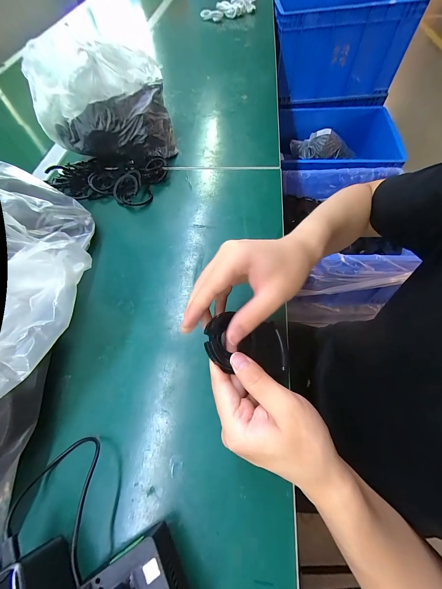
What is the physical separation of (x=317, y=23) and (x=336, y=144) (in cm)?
40.6

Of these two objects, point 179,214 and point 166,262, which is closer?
point 166,262

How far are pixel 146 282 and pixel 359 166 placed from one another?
0.94 m

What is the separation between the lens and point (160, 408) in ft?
0.81

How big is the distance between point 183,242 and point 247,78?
1.834ft

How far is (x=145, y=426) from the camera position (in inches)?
9.42

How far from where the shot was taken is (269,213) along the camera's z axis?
0.37m

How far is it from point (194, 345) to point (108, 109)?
1.302 feet

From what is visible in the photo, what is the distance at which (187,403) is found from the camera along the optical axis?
0.25 meters

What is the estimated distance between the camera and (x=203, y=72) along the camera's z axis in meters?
0.86

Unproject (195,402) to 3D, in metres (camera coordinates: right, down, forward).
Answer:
(-0.027, 0.115, 0.247)

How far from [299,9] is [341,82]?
13.11 inches

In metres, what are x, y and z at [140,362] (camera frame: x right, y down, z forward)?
(-0.093, 0.079, 0.271)

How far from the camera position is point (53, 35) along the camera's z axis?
267 millimetres

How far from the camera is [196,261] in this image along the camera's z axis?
1.096 feet

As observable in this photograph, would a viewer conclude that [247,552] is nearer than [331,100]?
Yes

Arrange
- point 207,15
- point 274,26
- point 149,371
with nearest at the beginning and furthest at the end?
point 149,371 < point 207,15 < point 274,26

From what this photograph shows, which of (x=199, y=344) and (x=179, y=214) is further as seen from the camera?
(x=179, y=214)

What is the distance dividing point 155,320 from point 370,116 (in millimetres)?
1375

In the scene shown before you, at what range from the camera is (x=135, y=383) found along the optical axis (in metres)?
0.26

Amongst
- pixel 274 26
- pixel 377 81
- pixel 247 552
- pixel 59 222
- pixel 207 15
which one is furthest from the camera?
pixel 377 81

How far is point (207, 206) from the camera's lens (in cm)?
38.5

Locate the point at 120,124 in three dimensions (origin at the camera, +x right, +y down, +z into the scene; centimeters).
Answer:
(-16.7, -28.2, 38.7)
